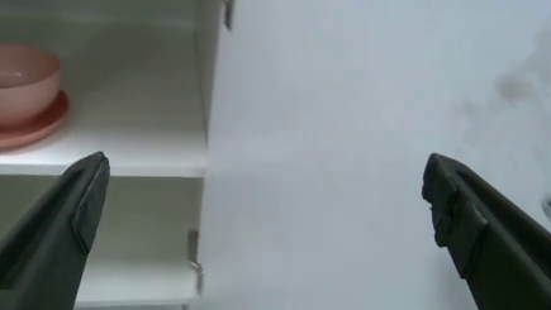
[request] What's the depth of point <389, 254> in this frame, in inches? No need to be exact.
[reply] Estimated at 8 inches.
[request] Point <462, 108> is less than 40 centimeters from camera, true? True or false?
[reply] true
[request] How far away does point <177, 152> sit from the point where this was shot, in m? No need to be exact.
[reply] Looks like 0.52 meters.
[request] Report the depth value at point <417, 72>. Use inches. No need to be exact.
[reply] Looks like 7 inches.
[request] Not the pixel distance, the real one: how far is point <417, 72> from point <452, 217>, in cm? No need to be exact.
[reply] Roughly 8 centimeters.
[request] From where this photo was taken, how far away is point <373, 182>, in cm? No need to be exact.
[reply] 20 centimeters, roughly.
